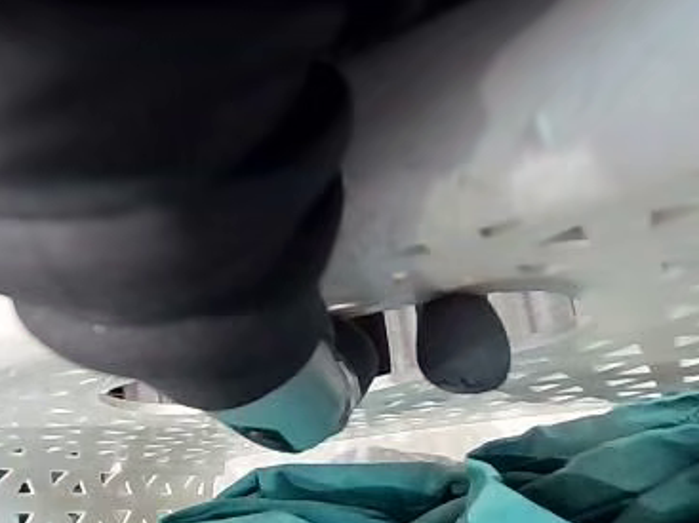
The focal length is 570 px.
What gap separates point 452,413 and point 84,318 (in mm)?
139

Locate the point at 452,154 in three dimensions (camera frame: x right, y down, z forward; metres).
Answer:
(0.014, -0.014, 0.076)

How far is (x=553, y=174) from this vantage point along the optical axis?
0.07 m

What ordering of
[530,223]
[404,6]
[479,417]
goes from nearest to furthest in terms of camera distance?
[404,6] → [530,223] → [479,417]

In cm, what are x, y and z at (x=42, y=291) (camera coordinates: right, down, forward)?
(-3.7, 0.4, 7.1)

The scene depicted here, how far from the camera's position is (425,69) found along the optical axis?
7.1 centimetres

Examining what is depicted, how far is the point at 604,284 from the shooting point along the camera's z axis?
10.4 centimetres

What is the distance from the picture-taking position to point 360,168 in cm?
8.1

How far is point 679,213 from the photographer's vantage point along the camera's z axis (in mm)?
79

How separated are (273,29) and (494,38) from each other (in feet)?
0.09

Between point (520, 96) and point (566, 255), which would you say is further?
point (566, 255)

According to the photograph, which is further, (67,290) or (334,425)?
(334,425)

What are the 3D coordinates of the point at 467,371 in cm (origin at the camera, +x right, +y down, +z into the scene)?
(2.3, 2.2, 11.0)

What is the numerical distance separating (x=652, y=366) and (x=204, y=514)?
5.21 inches

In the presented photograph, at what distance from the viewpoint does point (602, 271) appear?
9.8cm

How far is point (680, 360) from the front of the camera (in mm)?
129

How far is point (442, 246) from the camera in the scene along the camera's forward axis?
93 millimetres

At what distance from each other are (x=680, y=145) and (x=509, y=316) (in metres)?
0.05

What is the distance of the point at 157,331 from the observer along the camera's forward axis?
0.07 m

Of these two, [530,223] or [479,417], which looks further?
[479,417]

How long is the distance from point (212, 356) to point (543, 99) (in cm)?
5.2

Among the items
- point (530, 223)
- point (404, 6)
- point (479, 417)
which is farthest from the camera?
point (479, 417)
